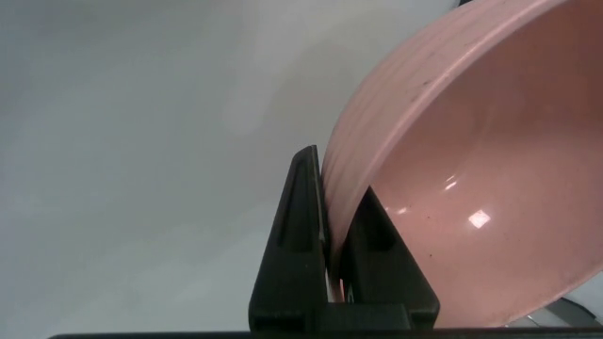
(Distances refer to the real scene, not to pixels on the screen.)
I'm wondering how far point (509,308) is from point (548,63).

Around 4.3 inches

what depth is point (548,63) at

Around 4.6 inches

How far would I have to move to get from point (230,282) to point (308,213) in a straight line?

Around 8.4 inches

